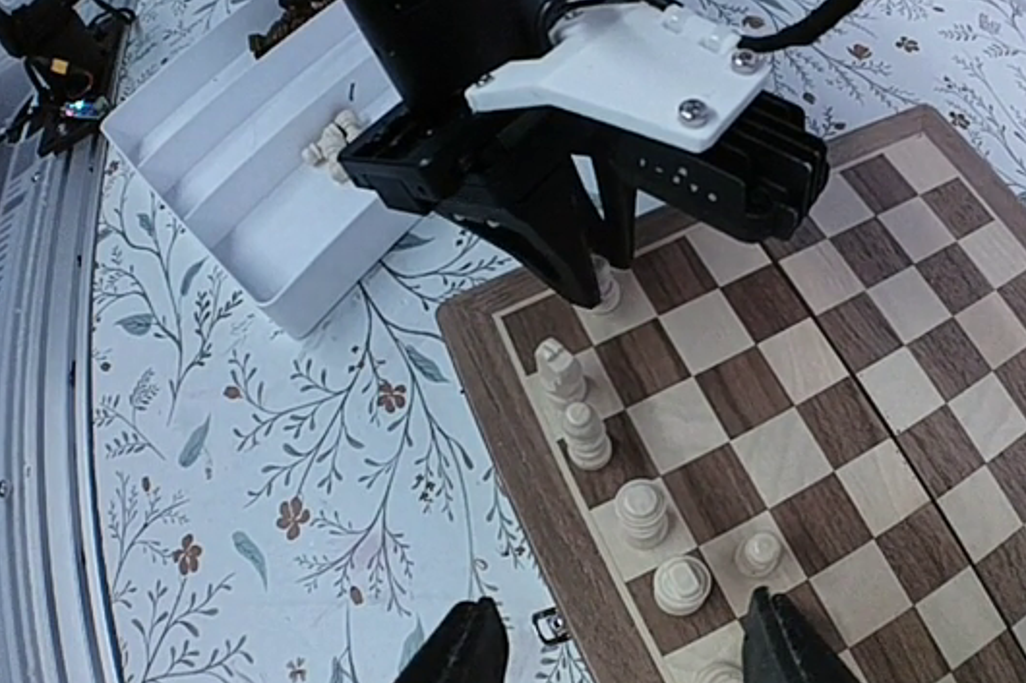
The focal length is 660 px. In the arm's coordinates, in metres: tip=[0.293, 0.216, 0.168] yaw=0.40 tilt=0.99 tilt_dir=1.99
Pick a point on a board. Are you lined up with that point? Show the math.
Board: pixel (899, 389)
Where the gripper would land if it went straight down: (635, 641)
Gap right in the picture ≈ 0.112 m
Gap up in the picture ≈ 0.090 m
Picture right, in the arm's axes = (cos(yaw), sin(yaw)) = (cos(0.40), sin(0.40)) = (0.921, 0.389)
Picture up, in the arm's axes = (-sin(yaw), cos(yaw)) = (-0.389, 0.921)
Move = gap right × picture right + gap up × picture up = 0.112 × (0.921, 0.389) + 0.090 × (-0.389, 0.921) = (0.068, 0.126) m
New position = tip + move = (0.293, 0.216) + (0.068, 0.126) = (0.361, 0.342) m
Length of the move = √(0.068² + 0.126²) = 0.143 m
Lined up (within 0.02 m)? 0.143 ≥ 0.02, so no
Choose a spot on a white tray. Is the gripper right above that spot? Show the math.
White tray: pixel (217, 130)
Where the gripper would land if it went straight down: (635, 641)
Gap right in the picture ≈ -0.270 m
Gap up in the picture ≈ 0.293 m
Picture right, in the arm's axes = (cos(yaw), sin(yaw)) = (cos(0.40), sin(0.40)) = (0.921, 0.389)
Picture up, in the arm's axes = (-sin(yaw), cos(yaw)) = (-0.389, 0.921)
Move = gap right × picture right + gap up × picture up = -0.270 × (0.921, 0.389) + 0.293 × (-0.389, 0.921) = (-0.363, 0.165) m
New position = tip + move = (0.293, 0.216) + (-0.363, 0.165) = (-0.070, 0.381) m
Length of the move = √((-0.363)² + 0.165²) = 0.399 m
Lined up (within 0.02 m)? 0.399 ≥ 0.02, so no
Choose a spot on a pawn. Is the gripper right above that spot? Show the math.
Pawn: pixel (589, 440)
Where the gripper would land if it went straight down: (635, 641)
Gap right in the picture ≈ -0.015 m
Gap up in the picture ≈ 0.073 m
Picture right, in the arm's axes = (cos(yaw), sin(yaw)) = (cos(0.40), sin(0.40)) = (0.921, 0.389)
Picture up, in the arm's axes = (-sin(yaw), cos(yaw)) = (-0.389, 0.921)
Move = gap right × picture right + gap up × picture up = -0.015 × (0.921, 0.389) + 0.073 × (-0.389, 0.921) = (-0.042, 0.061) m
New position = tip + move = (0.293, 0.216) + (-0.042, 0.061) = (0.251, 0.277) m
Length of the move = √((-0.042)² + 0.061²) = 0.074 m
Lined up (within 0.02 m)? 0.074 ≥ 0.02, so no
